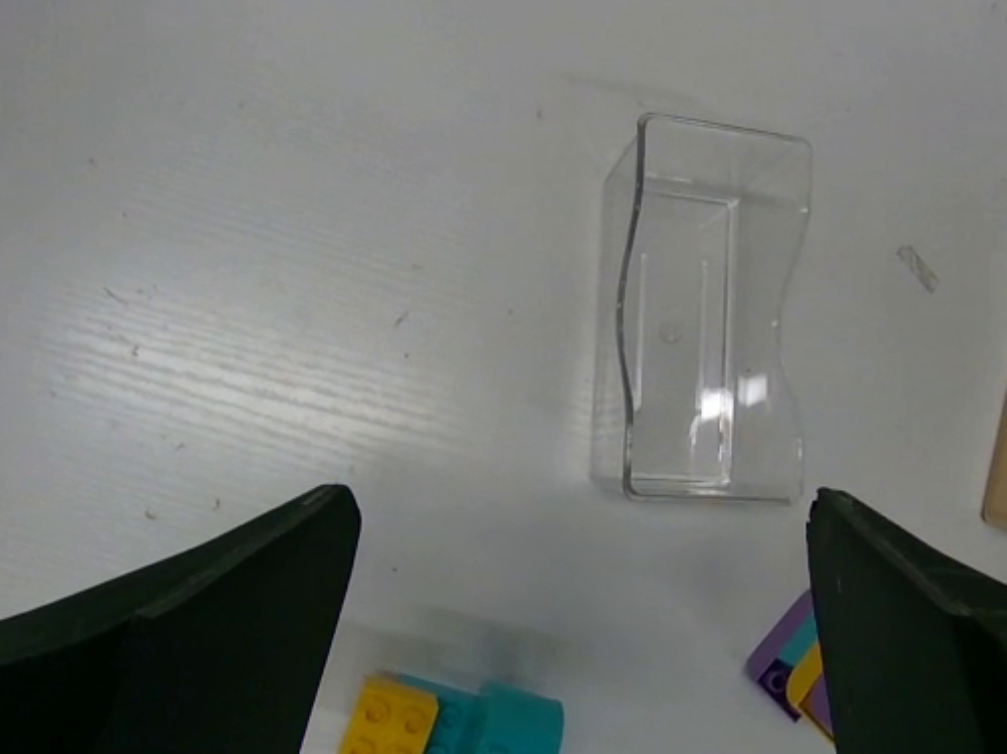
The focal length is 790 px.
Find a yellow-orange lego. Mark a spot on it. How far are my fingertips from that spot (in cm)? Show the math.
Where the fingertips would meet: pixel (564, 507), depth ~ 14.9 cm
Yellow-orange lego: pixel (392, 718), depth ~ 30.9 cm
Ahead = object depth - fingertip depth = 30.9 - 14.9 = 16.0 cm
Right of the fingertips ~ -7.4 cm
Down from the fingertips ~ 10.1 cm
Total distance = sqrt(ahead**2 + right**2 + down**2) = sqrt(16.0**2 + (-7.4)**2 + 10.1**2) = 20.3 cm
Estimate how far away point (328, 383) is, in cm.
34.7
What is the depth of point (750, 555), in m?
0.395
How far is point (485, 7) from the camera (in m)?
0.374
